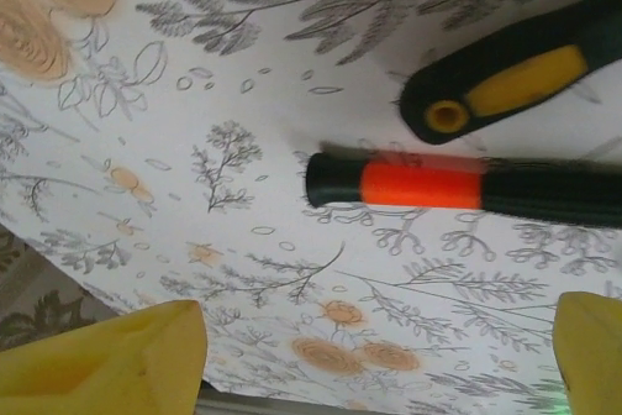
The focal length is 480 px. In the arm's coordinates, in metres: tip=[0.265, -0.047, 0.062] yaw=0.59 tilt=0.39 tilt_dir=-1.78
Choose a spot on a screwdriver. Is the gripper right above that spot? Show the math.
Screwdriver: at (579, 193)
Spot straight below the gripper: (426, 163)
Error right in the image ≈ 0.038 m
Error up in the image ≈ 0.001 m
Image right, in the arm's axes = (cos(yaw), sin(yaw)) = (cos(0.59), sin(0.59)) = (0.831, 0.556)
Image up, in the arm's axes = (-sin(yaw), cos(yaw)) = (-0.556, 0.831)
Move = error right · image right + error up · image up = 0.038 · (0.831, 0.556) + 0.001 · (-0.556, 0.831) = (0.031, 0.022) m
New position = tip + move = (0.265, -0.047) + (0.031, 0.022) = (0.296, -0.025) m
Length of the move = √(0.031² + 0.022²) = 0.038 m
Lined up (within 0.02 m)? 0.038 ≥ 0.02, so no
